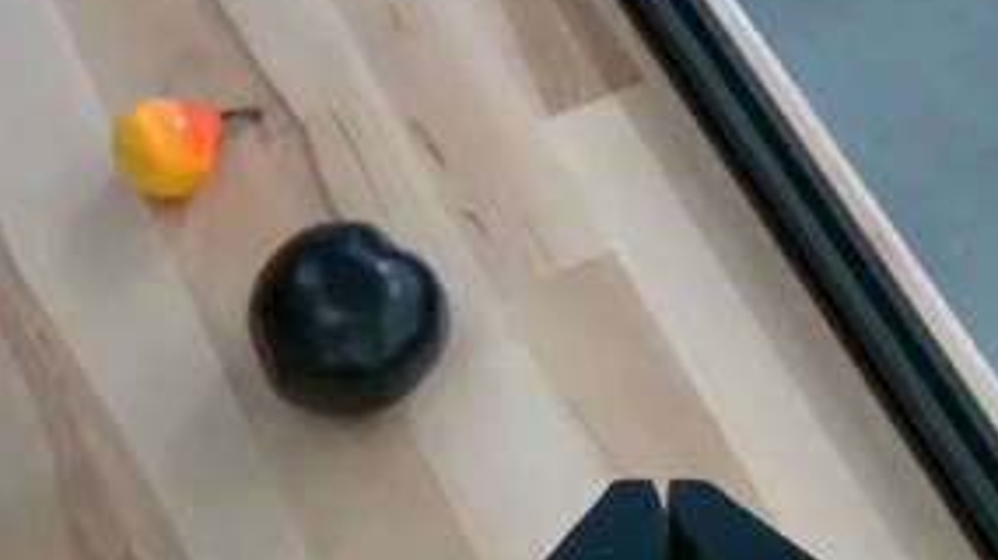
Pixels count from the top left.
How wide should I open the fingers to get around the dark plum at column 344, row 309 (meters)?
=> 0.06 m
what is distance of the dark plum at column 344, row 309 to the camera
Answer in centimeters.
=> 32 cm
